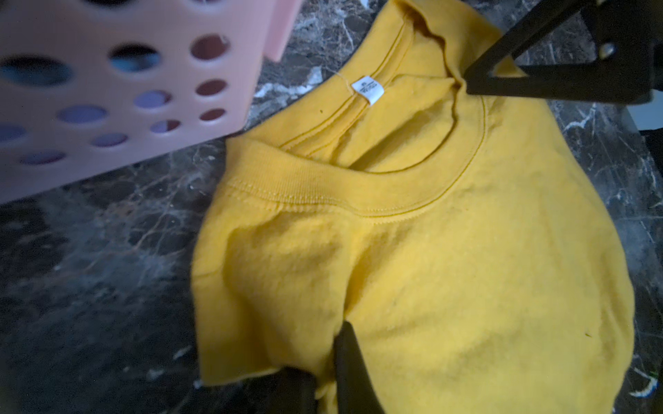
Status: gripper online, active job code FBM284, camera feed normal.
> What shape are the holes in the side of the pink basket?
Round to oval
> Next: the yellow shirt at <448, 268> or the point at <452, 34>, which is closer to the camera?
the yellow shirt at <448, 268>
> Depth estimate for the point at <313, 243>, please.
3.8 inches
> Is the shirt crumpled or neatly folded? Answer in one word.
Crumpled
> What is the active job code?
The active job code is FBM284.
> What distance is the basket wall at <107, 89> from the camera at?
2.1 inches
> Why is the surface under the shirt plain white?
It isn't plain white; the surface is dark with a pale marbled pattern.
